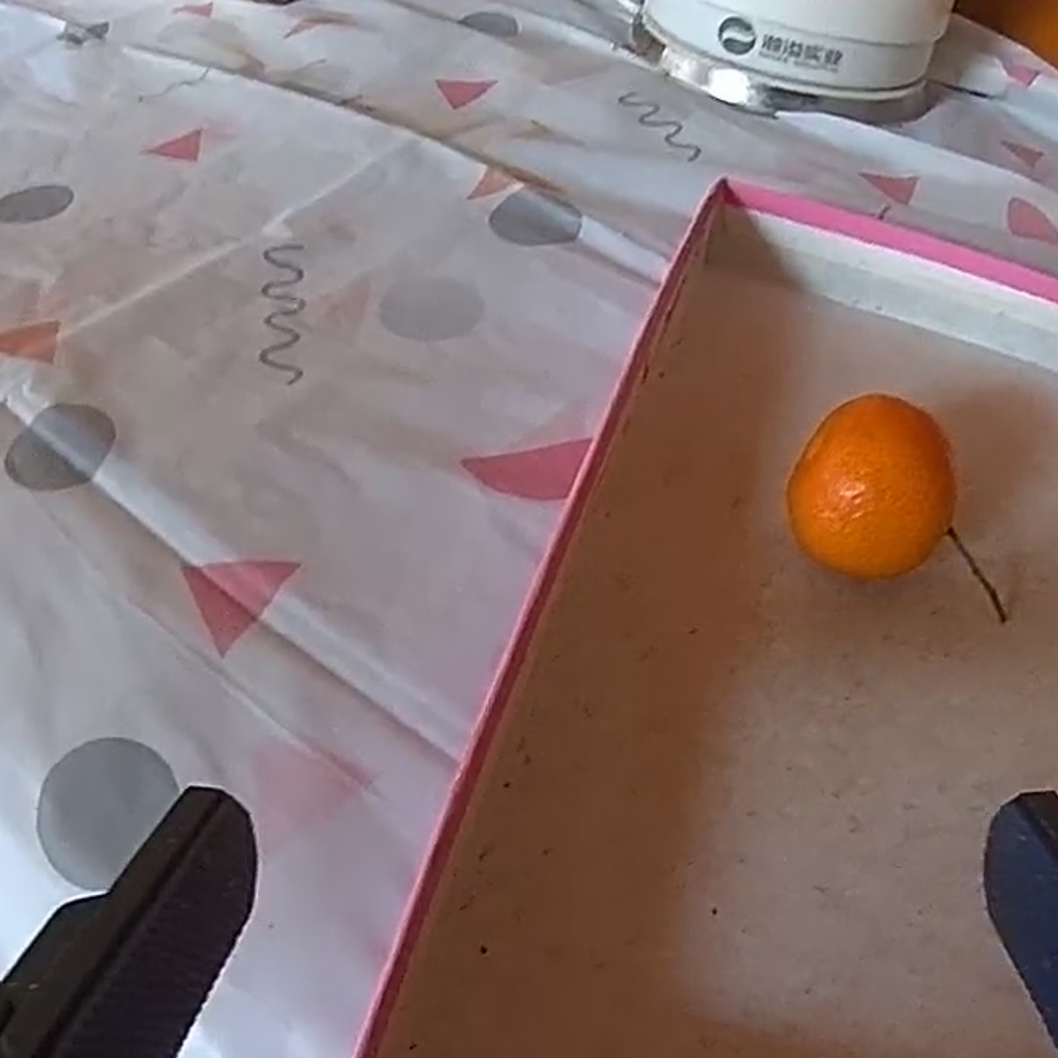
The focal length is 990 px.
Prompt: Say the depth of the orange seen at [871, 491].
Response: 19.9 centimetres

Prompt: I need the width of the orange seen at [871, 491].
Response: 3.6 centimetres

